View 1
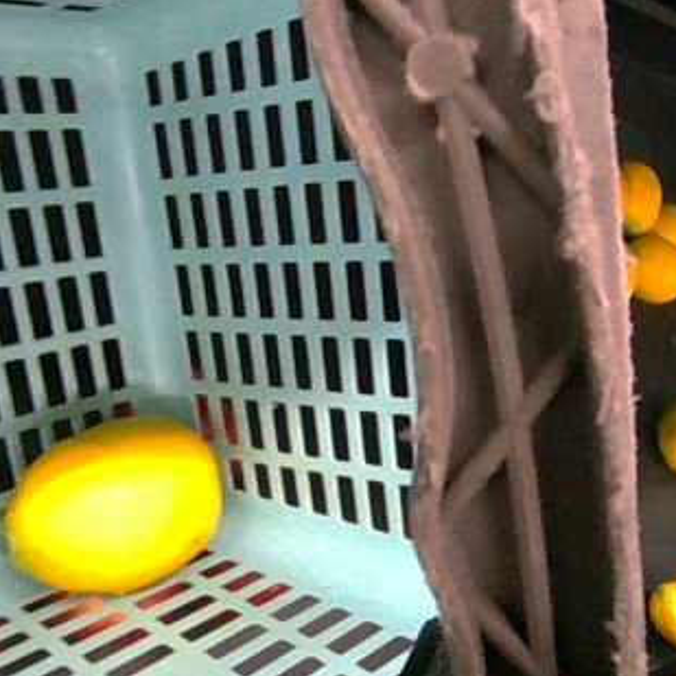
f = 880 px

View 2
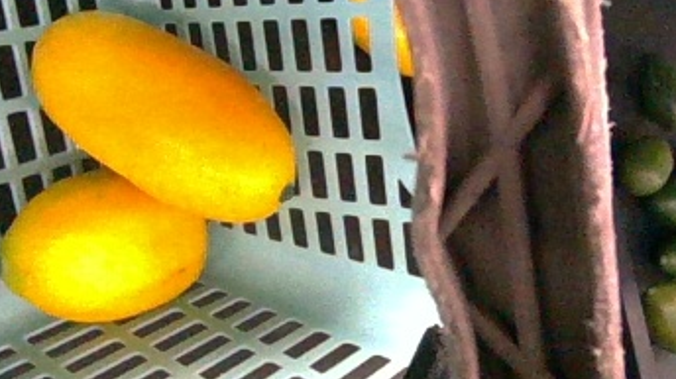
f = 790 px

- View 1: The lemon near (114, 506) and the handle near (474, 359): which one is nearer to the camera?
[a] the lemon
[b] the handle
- b
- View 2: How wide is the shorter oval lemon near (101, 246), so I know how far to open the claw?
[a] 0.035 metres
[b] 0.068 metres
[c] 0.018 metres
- b
